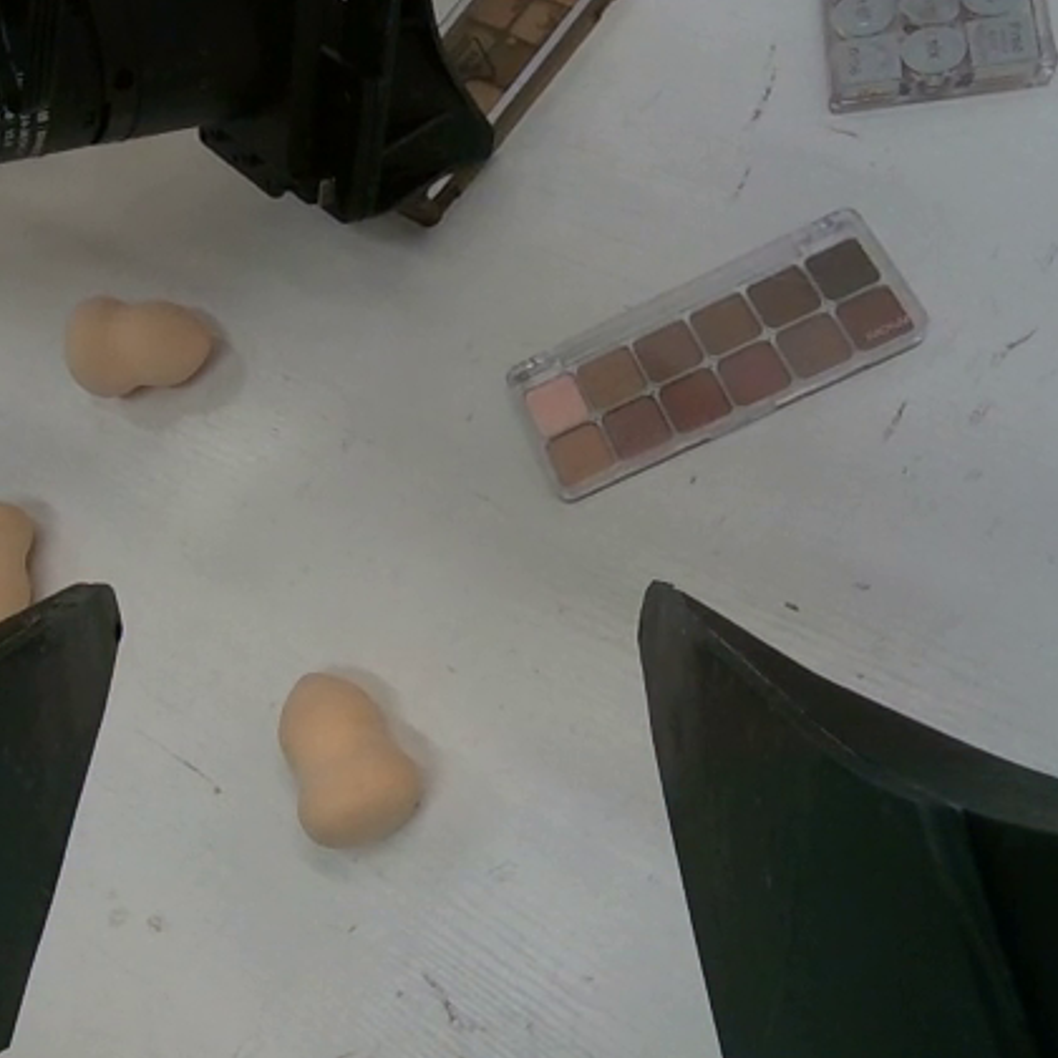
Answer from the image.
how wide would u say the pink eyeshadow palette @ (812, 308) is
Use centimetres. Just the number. 5.3
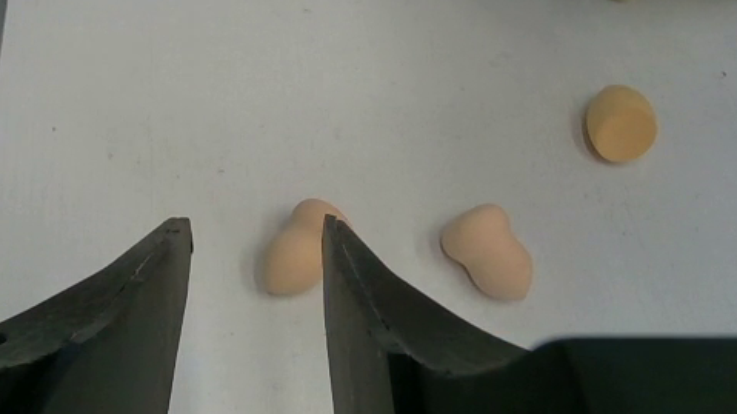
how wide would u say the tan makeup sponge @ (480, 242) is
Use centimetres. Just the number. 3.3
